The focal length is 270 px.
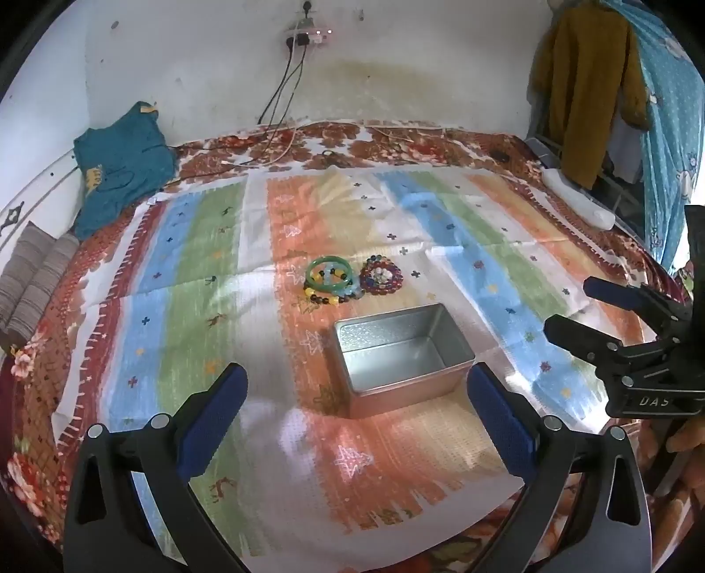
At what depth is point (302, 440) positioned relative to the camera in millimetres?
242

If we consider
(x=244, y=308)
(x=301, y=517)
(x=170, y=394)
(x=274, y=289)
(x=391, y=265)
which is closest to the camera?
(x=301, y=517)

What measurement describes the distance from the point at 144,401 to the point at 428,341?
1.272ft

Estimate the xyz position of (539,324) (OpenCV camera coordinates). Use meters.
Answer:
(0.317, 0.059, 0.393)

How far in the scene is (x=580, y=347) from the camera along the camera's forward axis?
0.105m

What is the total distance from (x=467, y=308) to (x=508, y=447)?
0.349 m

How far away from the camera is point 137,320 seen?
1.089ft

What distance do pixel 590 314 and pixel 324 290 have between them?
542 mm

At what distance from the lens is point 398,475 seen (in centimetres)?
21.8

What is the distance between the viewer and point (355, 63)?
2.551 feet

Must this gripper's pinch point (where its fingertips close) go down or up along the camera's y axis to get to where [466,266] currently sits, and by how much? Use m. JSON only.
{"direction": "up", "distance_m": 0.082}

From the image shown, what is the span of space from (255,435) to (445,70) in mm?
1345

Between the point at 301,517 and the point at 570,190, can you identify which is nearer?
the point at 301,517

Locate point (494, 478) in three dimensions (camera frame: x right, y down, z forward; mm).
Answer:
(143, 195, 205)

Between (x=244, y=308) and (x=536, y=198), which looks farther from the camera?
(x=536, y=198)

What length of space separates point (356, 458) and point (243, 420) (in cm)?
12.6

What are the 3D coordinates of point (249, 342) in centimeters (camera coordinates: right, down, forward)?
(-14.2, 6.7, 33.1)

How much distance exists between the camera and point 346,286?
42.4 centimetres

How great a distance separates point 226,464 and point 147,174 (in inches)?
34.35

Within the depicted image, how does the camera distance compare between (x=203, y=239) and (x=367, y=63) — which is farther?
(x=367, y=63)

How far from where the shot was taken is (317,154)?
81.8cm

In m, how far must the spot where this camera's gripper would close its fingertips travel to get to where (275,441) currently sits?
0.179

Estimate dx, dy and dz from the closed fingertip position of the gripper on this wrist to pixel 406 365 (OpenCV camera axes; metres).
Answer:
(0.062, 0.060, 0.199)

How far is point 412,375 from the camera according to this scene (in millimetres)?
320

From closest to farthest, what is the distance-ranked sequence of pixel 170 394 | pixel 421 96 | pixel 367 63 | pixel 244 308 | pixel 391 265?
pixel 170 394
pixel 244 308
pixel 391 265
pixel 367 63
pixel 421 96

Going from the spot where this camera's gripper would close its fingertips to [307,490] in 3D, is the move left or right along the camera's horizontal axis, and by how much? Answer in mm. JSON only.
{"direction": "left", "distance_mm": 46}

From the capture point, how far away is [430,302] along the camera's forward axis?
16.09 inches
